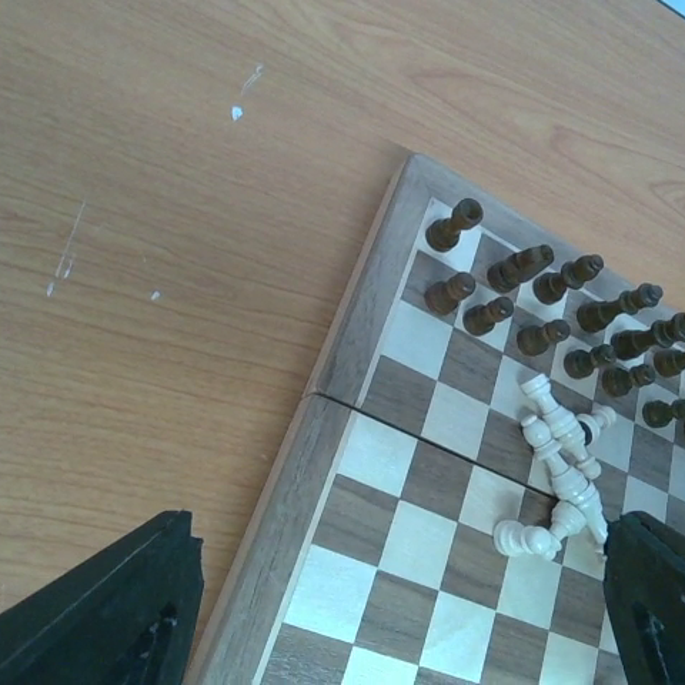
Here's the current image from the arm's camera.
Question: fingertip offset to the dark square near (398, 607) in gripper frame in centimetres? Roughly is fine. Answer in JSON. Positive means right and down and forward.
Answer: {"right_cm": 0, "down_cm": 12, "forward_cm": 9}

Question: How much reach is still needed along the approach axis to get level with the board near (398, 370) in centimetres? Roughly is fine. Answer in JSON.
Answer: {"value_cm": 16}

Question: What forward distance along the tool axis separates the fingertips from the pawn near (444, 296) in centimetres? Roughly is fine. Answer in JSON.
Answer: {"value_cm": 18}

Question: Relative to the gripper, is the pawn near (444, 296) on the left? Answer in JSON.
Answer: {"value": false}

